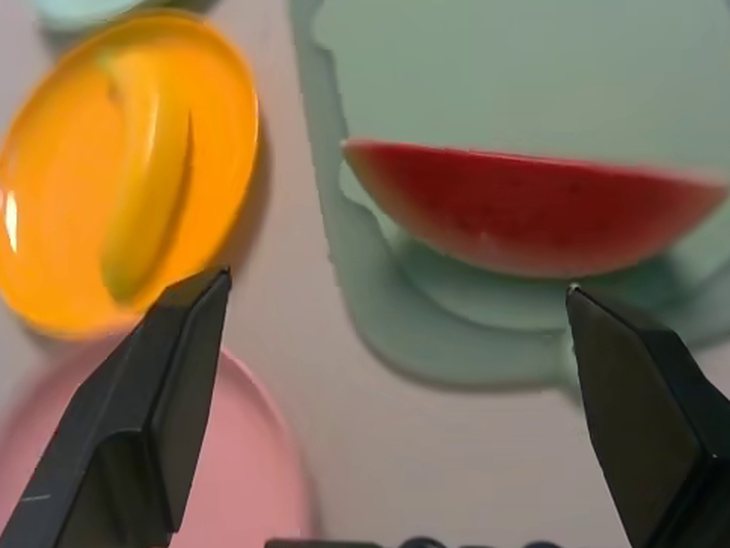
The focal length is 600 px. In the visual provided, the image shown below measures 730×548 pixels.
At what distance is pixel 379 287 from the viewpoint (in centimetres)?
28.3

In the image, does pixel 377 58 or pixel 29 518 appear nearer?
pixel 29 518

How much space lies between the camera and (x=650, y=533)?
8.9 cm

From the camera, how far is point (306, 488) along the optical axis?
10.46 inches

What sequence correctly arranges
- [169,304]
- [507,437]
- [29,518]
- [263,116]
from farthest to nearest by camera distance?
[263,116]
[507,437]
[169,304]
[29,518]

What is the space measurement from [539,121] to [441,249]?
0.088m

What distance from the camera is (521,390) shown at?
0.247m

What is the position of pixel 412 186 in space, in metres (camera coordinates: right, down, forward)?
(0.017, -0.032, 0.217)

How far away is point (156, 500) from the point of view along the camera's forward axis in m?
0.085

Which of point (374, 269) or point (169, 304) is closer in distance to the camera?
point (169, 304)

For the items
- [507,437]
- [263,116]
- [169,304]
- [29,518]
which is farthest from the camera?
[263,116]

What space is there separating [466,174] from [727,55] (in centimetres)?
14.2

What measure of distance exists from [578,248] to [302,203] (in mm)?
153

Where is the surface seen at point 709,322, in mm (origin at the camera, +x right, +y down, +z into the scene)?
(130, 18, 227)

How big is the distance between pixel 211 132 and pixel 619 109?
0.218m

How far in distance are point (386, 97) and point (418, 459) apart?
18.4 cm

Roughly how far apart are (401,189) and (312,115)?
0.437ft

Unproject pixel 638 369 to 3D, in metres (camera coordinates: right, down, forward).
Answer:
(0.044, 0.015, 0.097)

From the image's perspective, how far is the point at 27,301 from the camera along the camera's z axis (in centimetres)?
34.6

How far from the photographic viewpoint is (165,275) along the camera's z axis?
0.321 m

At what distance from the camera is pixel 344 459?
266 millimetres

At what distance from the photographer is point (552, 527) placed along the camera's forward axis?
228 mm

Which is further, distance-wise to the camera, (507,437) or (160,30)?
(160,30)
